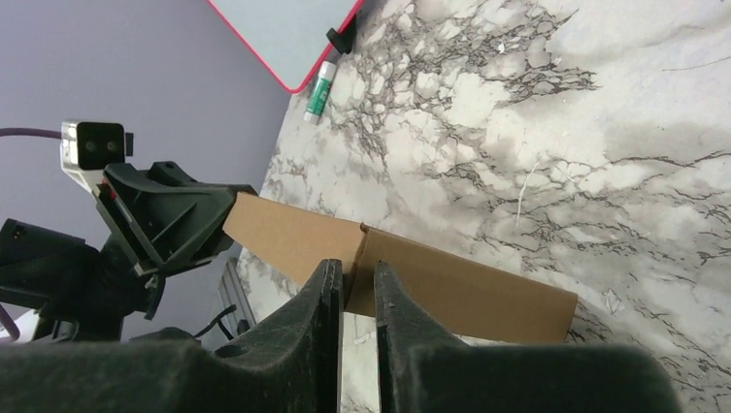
Operator: In this image, which is closer: the spot at column 315, row 328 or the spot at column 676, row 197?
Robot: The spot at column 315, row 328
Operator: Compute the norm of the vector from the spot at column 155, row 53 to the spot at column 34, row 378. No need to be exact. Spell it out.
Robot: Seventy-three centimetres
Operator: how far away is the spot at column 241, row 306 from the camera in this shot
No need to be exact. Spell it out.
Robot: Sixty-eight centimetres
